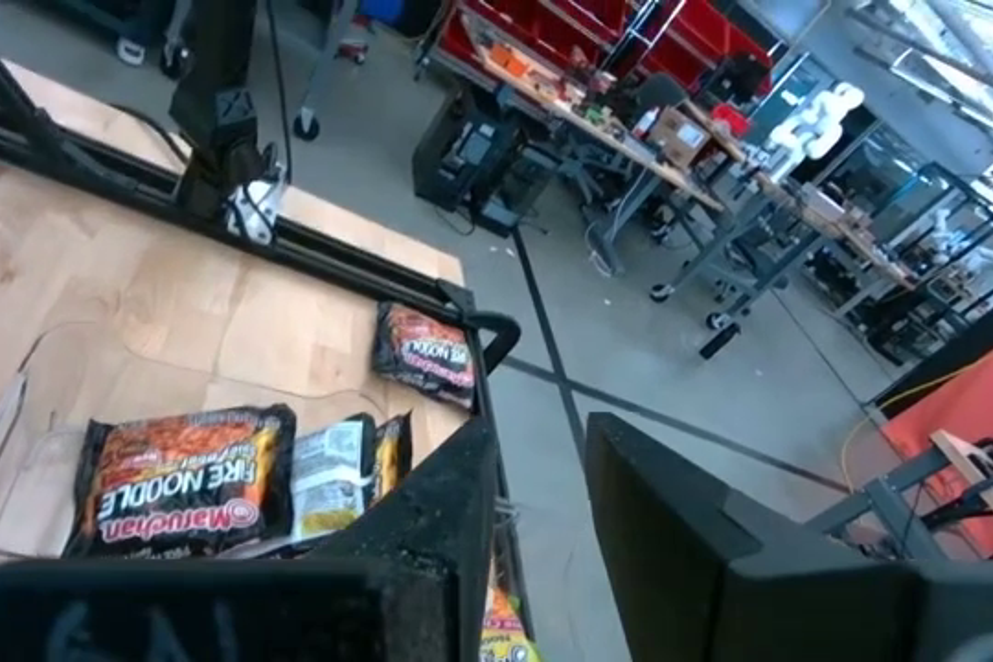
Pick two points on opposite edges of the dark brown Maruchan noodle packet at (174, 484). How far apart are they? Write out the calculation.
Actual size ≈ 14.5 cm
Edge pixels: (76, 493), (285, 476)
Apparent size = √((285 − 76)² + (493 − 476)²) = 210 px
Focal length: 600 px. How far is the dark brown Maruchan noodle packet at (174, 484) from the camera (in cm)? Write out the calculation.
Depth = focal length × actual size / apparent size = 600 × 14.5 / 210 = 41.4 cm
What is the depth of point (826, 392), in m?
4.579
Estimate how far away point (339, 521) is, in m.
0.406
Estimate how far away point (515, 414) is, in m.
2.251
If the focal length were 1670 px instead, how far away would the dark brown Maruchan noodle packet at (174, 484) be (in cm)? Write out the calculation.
Depth = focal length × actual size / apparent size = 1670 × 14.5 / 210 = 115.3 cm
